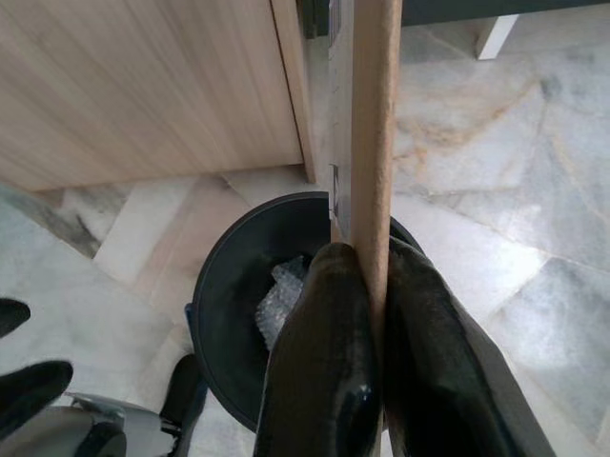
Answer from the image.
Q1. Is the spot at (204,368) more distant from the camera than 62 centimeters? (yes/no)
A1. no

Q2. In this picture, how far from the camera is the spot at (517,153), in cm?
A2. 74.7 centimeters

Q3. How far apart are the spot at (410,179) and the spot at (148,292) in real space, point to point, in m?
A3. 0.548 meters

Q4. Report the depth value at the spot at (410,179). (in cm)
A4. 74.8 centimeters

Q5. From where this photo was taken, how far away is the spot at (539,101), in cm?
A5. 77.5 centimeters

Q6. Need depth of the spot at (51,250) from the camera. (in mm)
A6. 780 millimeters

